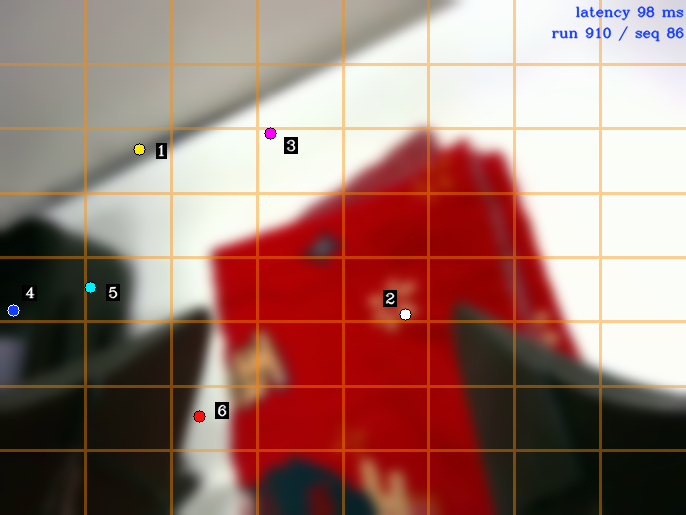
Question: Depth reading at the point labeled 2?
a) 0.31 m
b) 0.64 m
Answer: a

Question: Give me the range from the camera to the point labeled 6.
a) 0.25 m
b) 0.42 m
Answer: b

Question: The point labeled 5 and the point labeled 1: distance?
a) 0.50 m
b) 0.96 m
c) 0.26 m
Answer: c

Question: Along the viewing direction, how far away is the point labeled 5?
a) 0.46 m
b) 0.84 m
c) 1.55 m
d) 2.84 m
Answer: a

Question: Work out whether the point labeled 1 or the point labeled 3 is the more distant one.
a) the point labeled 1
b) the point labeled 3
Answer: a

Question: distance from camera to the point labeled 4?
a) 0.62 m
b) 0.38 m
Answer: a

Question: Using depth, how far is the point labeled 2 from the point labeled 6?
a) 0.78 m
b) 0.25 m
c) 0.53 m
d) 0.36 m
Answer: b

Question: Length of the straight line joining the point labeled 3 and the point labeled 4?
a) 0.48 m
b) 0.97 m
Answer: a

